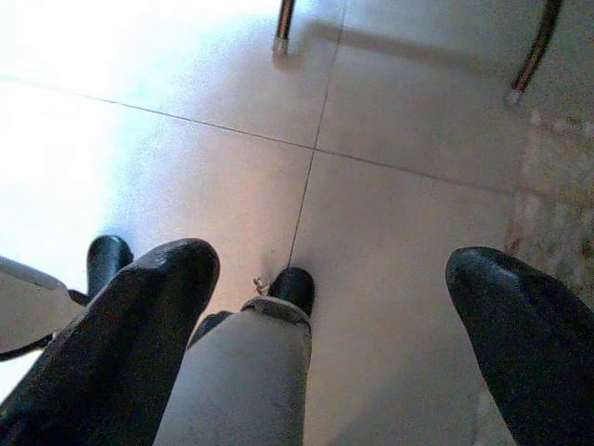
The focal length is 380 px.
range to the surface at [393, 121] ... 611 mm
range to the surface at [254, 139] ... 614 mm
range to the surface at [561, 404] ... 63 mm
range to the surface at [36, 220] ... 594 mm
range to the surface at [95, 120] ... 595 mm
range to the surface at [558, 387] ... 63 mm
